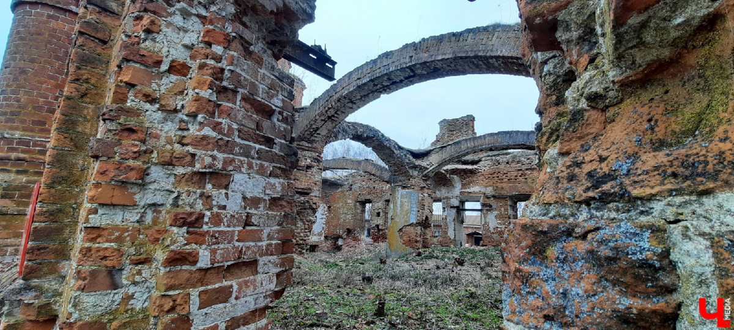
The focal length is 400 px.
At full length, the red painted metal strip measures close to 2 ft.
